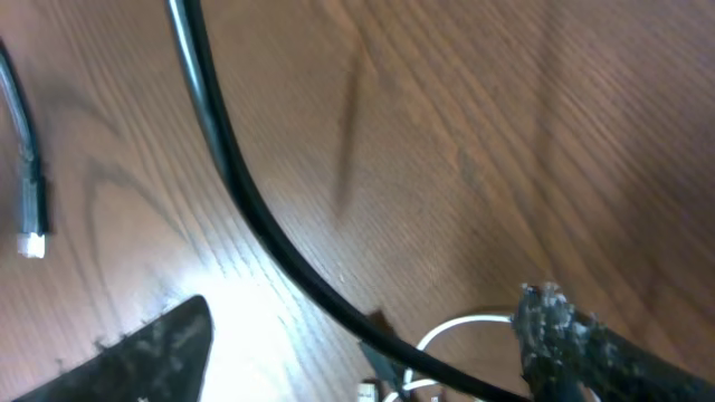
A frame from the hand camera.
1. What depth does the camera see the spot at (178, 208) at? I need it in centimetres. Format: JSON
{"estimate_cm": 26.9}
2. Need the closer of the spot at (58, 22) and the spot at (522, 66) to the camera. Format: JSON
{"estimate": "spot at (522, 66)"}
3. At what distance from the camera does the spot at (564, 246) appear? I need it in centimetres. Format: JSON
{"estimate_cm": 22.6}
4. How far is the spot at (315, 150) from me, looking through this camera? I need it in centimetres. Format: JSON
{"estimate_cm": 26.0}
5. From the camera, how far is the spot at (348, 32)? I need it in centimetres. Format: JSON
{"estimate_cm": 27.2}
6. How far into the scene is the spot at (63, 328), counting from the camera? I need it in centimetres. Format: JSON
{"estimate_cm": 26.7}
